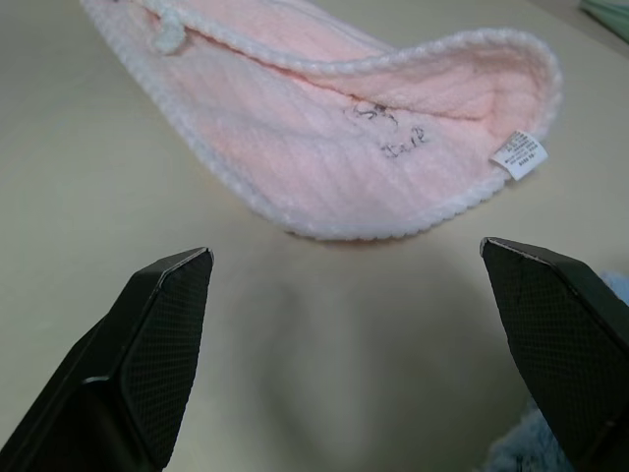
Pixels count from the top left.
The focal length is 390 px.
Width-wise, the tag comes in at 2.1 cm.
